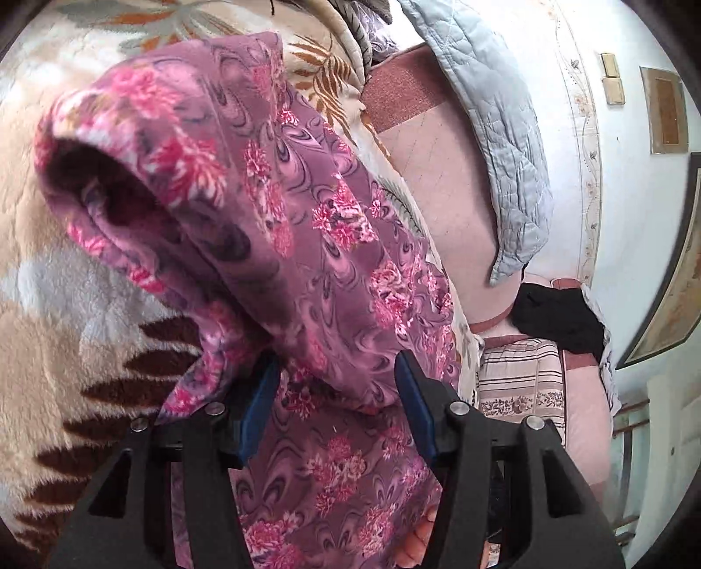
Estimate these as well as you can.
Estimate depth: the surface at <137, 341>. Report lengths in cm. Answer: Its depth is about 6.9 centimeters.
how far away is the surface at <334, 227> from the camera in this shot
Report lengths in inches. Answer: Looks like 6.6 inches.
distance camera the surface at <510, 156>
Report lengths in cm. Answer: The depth is 32.1 centimeters.
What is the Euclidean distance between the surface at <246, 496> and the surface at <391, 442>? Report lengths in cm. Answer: Close to 14.3 centimeters.
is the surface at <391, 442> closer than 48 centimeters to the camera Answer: yes
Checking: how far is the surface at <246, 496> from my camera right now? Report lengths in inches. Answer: I'd say 3.5 inches.
